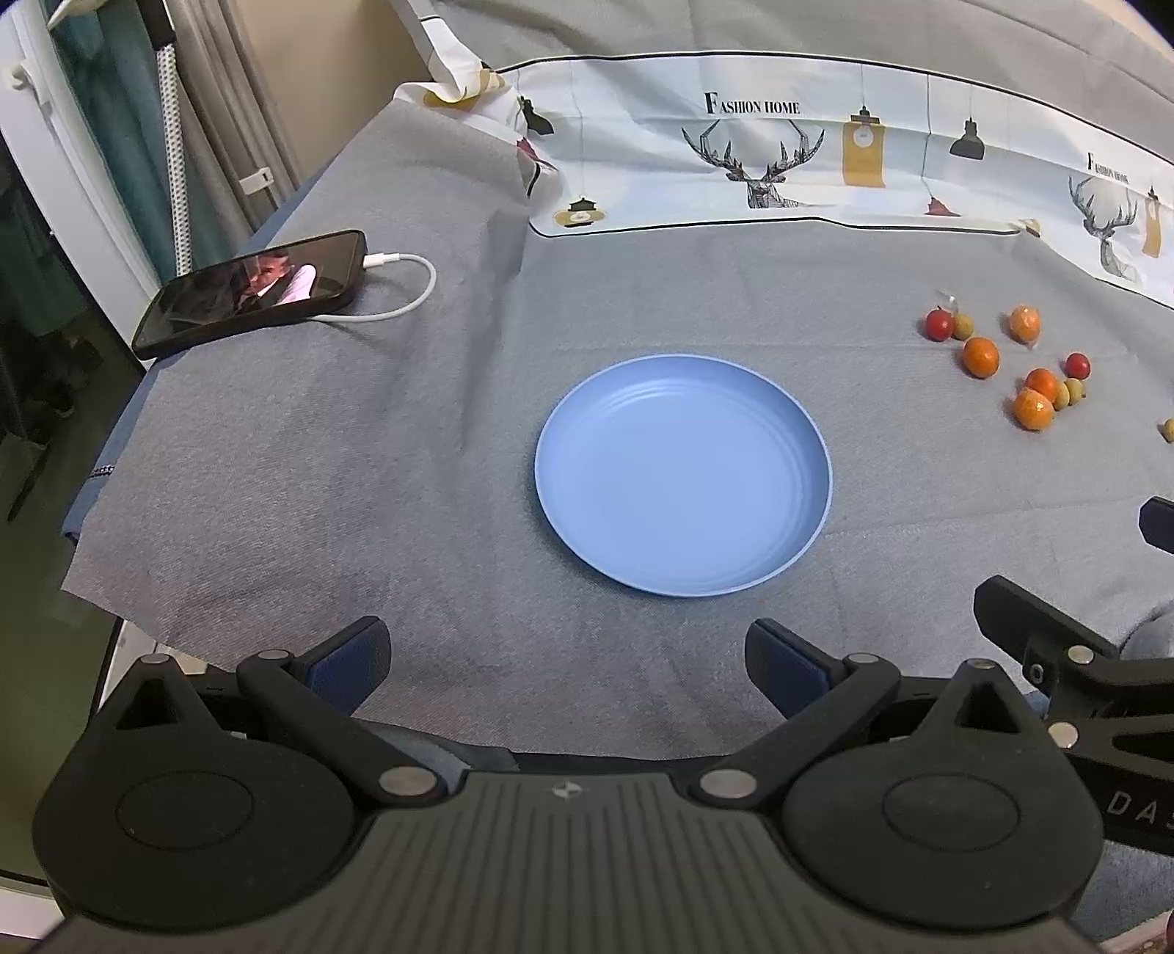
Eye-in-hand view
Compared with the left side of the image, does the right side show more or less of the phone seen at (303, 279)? less
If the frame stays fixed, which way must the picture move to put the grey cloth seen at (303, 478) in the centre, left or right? right
